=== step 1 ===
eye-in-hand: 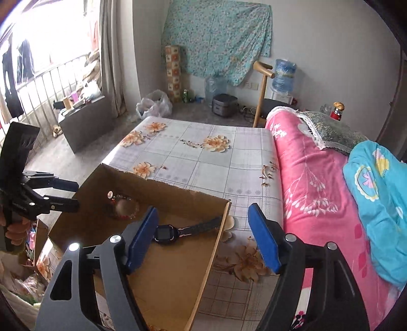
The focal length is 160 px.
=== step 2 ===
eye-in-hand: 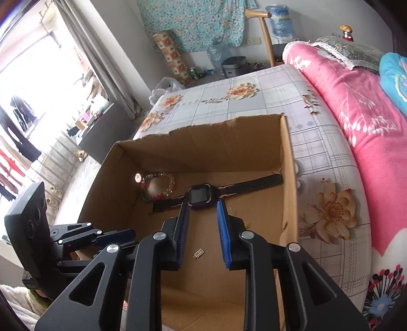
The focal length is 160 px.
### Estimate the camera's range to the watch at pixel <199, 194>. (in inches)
10.0 inches.

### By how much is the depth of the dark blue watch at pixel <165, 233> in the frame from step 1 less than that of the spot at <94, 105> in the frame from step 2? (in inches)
41.4 inches.

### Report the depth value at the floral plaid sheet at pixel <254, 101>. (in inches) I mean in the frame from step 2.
14.5 inches.

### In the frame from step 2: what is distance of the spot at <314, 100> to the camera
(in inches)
10.6 inches.

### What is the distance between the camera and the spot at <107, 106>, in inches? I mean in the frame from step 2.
52.8 inches.

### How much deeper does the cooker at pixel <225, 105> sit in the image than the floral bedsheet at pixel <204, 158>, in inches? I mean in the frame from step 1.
41.8 inches.

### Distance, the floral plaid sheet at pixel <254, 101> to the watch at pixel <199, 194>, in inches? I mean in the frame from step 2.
11.2 inches.

